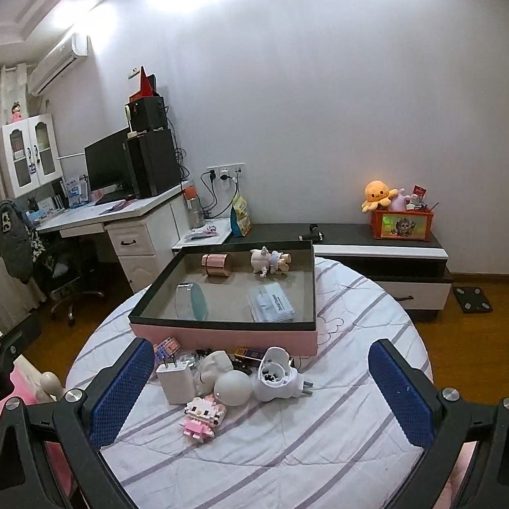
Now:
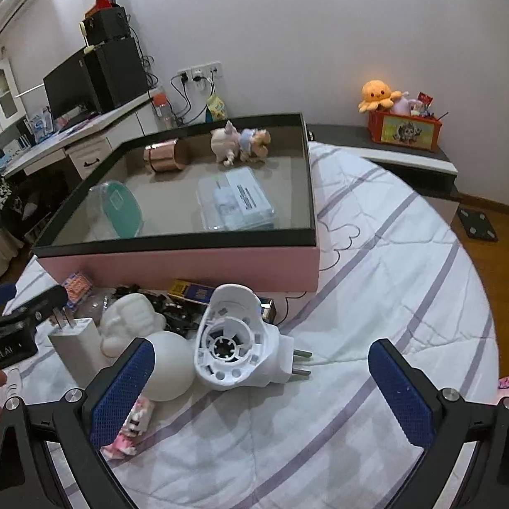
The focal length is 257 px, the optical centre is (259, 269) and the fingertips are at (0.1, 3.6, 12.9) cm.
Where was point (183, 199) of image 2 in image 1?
[235, 298]
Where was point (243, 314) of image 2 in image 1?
[279, 362]
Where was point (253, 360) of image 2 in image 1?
[284, 382]
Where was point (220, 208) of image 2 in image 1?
[261, 308]
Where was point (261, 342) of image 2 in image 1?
[288, 375]
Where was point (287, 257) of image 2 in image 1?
[300, 336]
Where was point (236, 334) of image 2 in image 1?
[275, 372]
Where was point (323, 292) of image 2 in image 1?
[320, 355]
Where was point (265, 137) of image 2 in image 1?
[288, 259]
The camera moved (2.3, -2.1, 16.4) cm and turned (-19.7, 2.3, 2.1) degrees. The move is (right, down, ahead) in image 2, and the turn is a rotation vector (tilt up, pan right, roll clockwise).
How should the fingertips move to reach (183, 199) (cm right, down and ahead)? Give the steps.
In image 1: (235, 298)
Lens distortion: too large to triangulate
Depth ≈ 28.5 cm
Right of the camera ≈ -9.0 cm
Down from the camera ≈ -8.2 cm
From the fingertips = (right, down, depth) - fingertips = (-9.0, -8.2, 28.5) - (0.1, 3.6, 12.9) = (-9.1, -11.8, 15.6) cm
If I closed now, would that point be between the fingertips? no
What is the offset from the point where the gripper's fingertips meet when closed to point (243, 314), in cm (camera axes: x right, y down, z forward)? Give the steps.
In image 1: (279, 362)
Lens distortion: too large to triangulate
Depth ≈ 14.0 cm
Right of the camera = (x - centre x) × depth / focal length = (243 - 259) × 14.0 / 257 = -0.9 cm
Down from the camera = (y - centre y) × depth / focal length = (314 - 269) × 14.0 / 257 = 2.5 cm
From the fingertips = (right, down, depth) - fingertips = (-0.9, 2.5, 14.0) - (0.1, 3.6, 12.9) = (-1.0, -1.1, 1.1) cm
If I closed now, would that point be between the fingertips? maybe
